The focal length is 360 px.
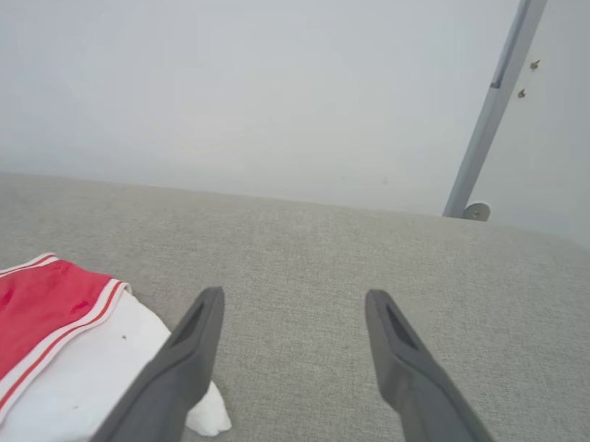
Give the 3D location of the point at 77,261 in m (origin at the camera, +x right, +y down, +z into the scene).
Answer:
(-0.188, 0.035, 0.306)

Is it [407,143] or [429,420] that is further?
[407,143]

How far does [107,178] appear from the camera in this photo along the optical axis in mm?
589

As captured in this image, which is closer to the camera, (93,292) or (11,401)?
(11,401)

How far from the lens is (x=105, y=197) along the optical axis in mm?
398

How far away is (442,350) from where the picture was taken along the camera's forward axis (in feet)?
0.853

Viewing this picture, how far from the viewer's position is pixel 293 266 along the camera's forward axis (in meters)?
0.317

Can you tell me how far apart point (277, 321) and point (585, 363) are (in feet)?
0.767

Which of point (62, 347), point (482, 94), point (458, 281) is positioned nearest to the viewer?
point (62, 347)

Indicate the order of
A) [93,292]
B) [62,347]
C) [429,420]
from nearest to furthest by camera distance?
[429,420], [62,347], [93,292]

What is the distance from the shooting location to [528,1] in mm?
432

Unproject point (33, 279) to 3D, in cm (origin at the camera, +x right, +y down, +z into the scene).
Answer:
(-20.0, 4.5, 26.7)

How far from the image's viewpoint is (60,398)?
18.4 centimetres

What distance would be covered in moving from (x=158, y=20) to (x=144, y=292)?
0.357 m

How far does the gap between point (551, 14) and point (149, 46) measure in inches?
20.47

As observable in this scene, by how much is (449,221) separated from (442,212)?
18.6 cm

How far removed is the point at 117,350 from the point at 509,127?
23.37 inches

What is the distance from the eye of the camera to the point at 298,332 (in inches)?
10.30

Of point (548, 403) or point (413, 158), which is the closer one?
point (548, 403)

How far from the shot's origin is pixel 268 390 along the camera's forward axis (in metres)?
0.227

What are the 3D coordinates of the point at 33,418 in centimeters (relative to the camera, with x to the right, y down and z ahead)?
(-13.5, 10.3, 17.7)

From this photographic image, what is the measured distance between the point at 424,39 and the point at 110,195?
0.416 metres

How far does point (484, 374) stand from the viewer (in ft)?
0.814
